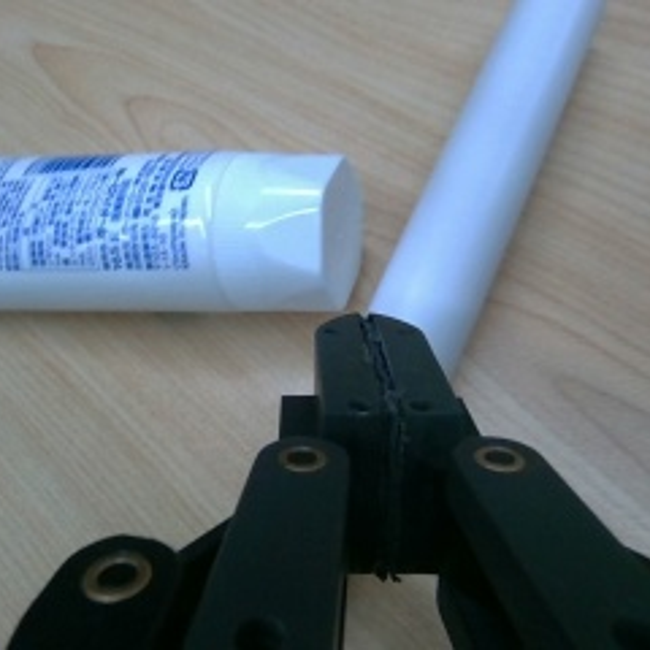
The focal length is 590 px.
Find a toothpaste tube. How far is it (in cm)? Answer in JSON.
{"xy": [193, 231], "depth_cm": 13.1}
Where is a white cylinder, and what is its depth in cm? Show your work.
Position in the image: (459, 228)
Edges: (446, 152), (530, 189)
Apparent span = √((530 - 446)² + (189 - 152)²) = 92 px
Actual span ≈ 2.3 cm
Depth = focal length · actual span / apparent span = 590 · 2.3 / 92 = 14.8 cm
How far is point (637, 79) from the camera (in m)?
0.172
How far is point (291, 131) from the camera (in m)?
0.185
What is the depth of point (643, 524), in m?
0.125
